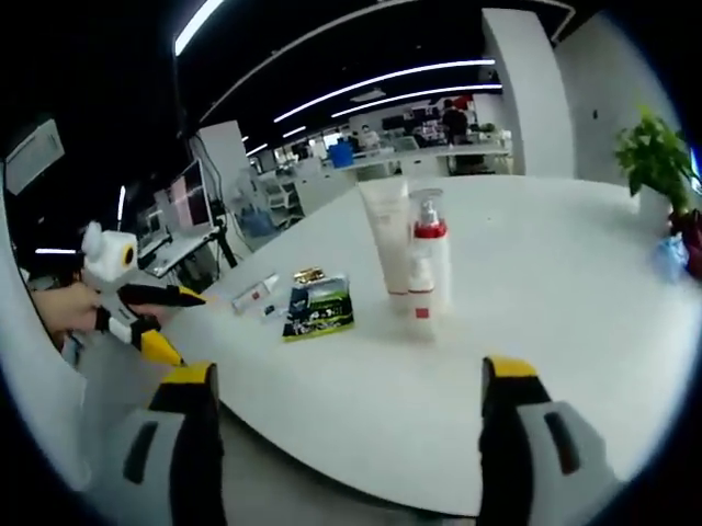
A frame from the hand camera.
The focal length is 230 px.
- Estimate the camera's range to the small white bottle at (422, 311). Answer in a sentence.
- Relative to the camera, the small white bottle at (422, 311) sits at a depth of 9.3 in.
- Is it the tall white tube at (389, 246) or the spot at pixel (330, 214) that's farther from the camera? Answer in a sentence.
- From the camera's viewpoint, the farther of the tall white tube at (389, 246) and the spot at pixel (330, 214) is the spot at pixel (330, 214).
- Is the spot at pixel (445, 126) located more distant from the camera compared to the pump bottle at (428, 252)? (Y/N)
- Y
- What distance separates the pump bottle at (428, 252) from the small white bottle at (422, 311)? Answer in a sentence.
- The estimated distance from the small white bottle at (422, 311) to the pump bottle at (428, 252) is 2.5 in.
- I'd like the distance from the camera to the spot at pixel (483, 168). Answer in a sentence.
- The spot at pixel (483, 168) appears at a camera distance of 102.6 in.
- Which of the two, the spot at pixel (475, 127) or the spot at pixel (358, 243), is further from the camera? Answer in a sentence.
- Checking the spot at pixel (475, 127) against the spot at pixel (358, 243), the farther from the camera turns out to be the spot at pixel (475, 127).
